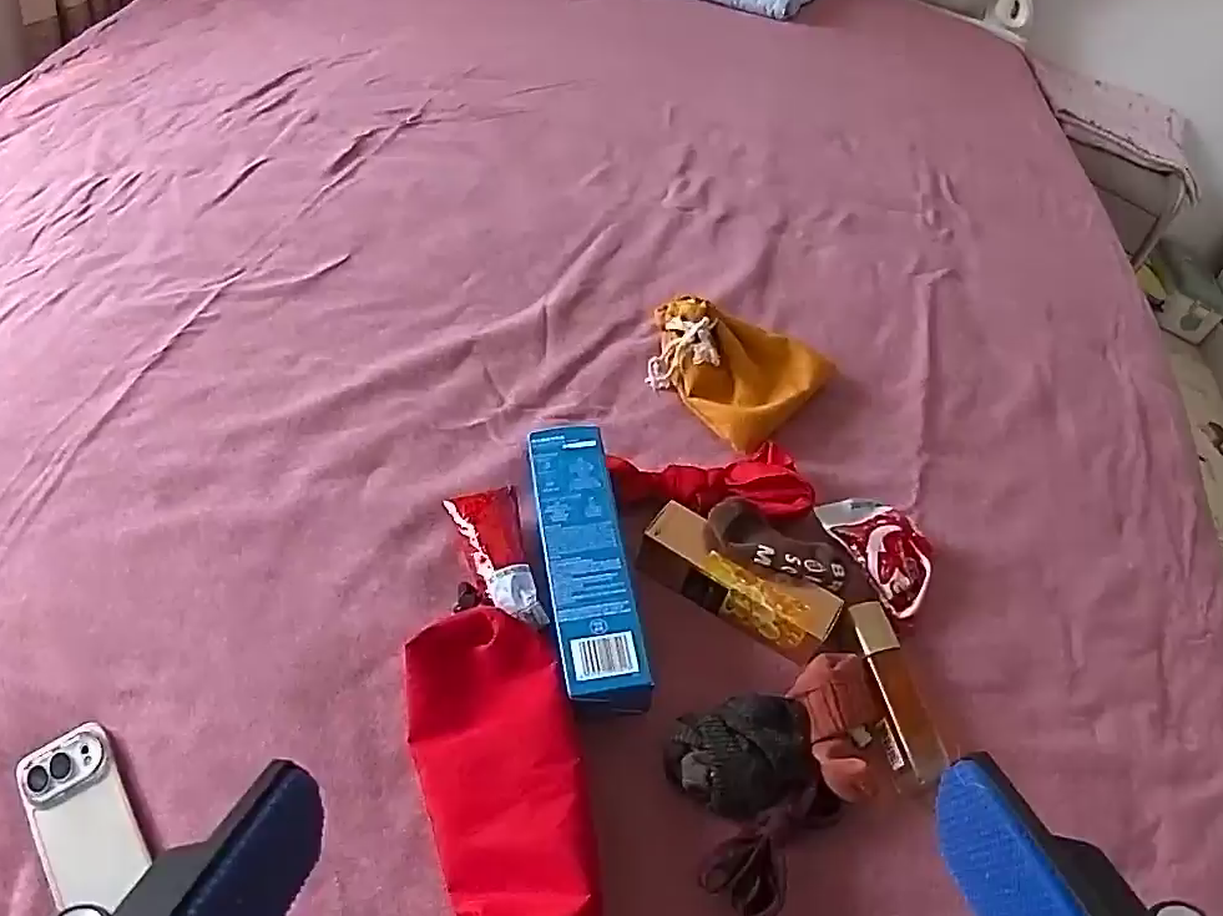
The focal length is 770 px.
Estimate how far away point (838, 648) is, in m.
0.475
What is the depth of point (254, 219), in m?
0.648
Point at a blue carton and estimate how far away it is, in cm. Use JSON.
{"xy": [586, 581], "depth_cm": 42.8}
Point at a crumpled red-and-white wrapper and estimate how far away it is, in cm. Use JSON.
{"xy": [889, 556], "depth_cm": 49.0}
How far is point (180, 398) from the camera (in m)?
0.519
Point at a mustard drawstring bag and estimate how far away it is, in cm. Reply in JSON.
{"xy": [746, 375], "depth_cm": 57.4}
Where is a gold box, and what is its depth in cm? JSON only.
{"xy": [739, 593], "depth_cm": 45.6}
